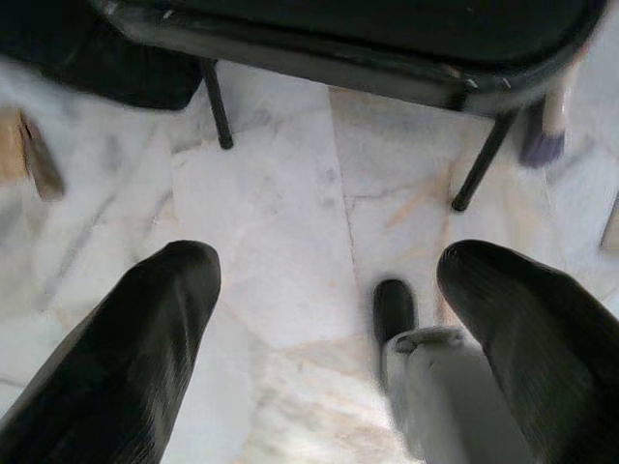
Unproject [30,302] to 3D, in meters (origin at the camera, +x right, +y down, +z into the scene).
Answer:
(-0.563, 0.132, 0.769)

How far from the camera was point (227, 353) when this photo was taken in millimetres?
687

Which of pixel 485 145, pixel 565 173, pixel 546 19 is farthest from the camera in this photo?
pixel 565 173

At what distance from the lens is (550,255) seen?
61.7 centimetres

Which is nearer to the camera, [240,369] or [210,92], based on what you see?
[210,92]

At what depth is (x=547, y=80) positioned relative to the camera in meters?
0.239

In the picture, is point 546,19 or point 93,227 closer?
point 546,19

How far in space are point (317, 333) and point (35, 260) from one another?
583mm

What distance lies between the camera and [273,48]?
262 mm

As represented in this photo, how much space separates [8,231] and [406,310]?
2.610 feet

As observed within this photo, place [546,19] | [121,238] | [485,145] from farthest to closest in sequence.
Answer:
[121,238] → [485,145] → [546,19]

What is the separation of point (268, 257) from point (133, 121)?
1.236 ft

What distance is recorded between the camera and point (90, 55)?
503 millimetres

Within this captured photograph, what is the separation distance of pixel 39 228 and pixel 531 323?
0.918 meters

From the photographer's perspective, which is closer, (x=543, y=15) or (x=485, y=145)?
(x=543, y=15)

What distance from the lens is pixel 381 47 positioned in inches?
9.54

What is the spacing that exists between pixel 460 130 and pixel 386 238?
0.216 meters

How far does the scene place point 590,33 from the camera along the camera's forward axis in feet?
0.765

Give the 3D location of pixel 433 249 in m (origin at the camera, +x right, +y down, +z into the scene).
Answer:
(0.196, 0.024, 0.641)

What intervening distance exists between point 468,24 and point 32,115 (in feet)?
2.906

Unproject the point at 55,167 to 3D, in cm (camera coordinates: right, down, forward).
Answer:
(-51.8, -13.6, 77.5)

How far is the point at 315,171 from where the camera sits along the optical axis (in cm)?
67.5

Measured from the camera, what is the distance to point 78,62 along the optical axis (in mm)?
500
